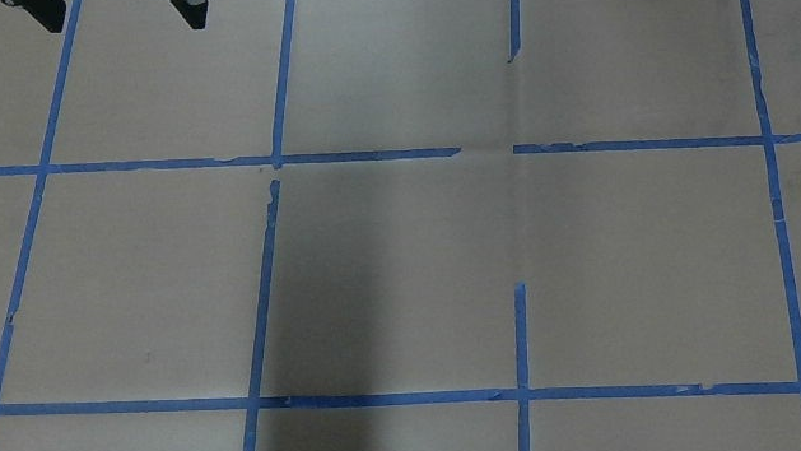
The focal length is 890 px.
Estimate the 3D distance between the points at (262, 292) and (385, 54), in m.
0.278
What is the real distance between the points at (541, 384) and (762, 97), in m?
0.363
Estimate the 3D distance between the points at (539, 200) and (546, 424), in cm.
21.1
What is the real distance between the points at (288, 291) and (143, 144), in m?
0.227
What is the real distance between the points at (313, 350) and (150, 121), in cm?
30.7
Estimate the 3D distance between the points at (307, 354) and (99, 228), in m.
0.251
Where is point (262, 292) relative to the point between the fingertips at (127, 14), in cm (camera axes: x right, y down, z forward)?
1.2, 21.5, 27.7
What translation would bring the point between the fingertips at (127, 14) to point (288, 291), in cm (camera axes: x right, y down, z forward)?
3.6, 21.3, 27.7
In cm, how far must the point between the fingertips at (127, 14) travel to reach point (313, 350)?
37.0
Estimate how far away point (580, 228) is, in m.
0.845
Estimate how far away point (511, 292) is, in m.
0.825
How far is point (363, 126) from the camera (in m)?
0.904
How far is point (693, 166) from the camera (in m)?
0.867
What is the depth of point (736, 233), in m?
0.835
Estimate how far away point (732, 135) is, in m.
0.874
